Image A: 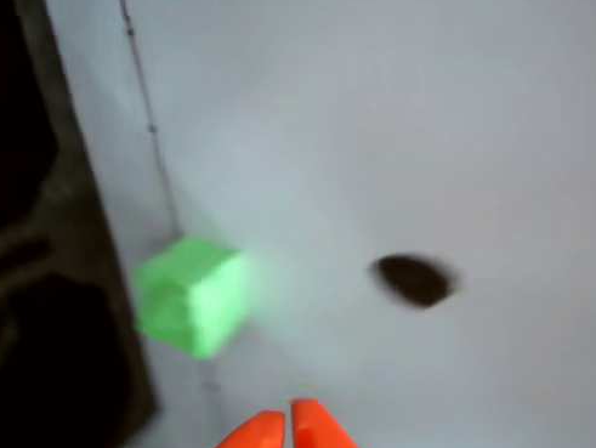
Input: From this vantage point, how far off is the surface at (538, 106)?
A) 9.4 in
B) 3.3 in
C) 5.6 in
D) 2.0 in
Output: B
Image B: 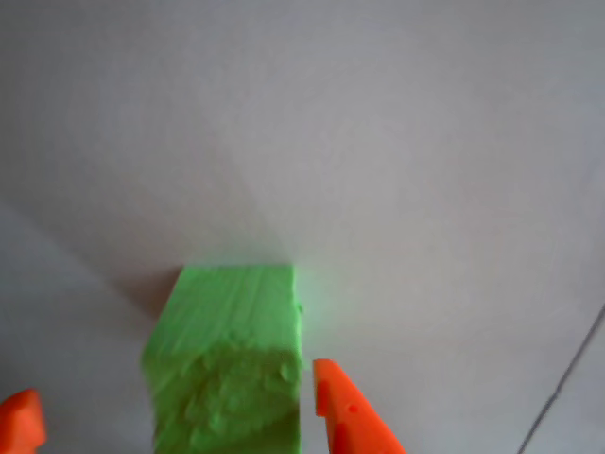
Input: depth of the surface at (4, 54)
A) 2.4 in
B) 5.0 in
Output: A
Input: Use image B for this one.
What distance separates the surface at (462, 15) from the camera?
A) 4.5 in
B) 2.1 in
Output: B
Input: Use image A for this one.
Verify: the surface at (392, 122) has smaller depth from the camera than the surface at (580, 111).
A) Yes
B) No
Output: B
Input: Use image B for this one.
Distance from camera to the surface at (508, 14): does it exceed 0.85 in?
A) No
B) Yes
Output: B
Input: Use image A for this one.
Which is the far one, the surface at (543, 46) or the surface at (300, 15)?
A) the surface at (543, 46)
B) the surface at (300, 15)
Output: B
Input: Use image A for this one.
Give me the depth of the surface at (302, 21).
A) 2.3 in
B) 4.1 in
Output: B
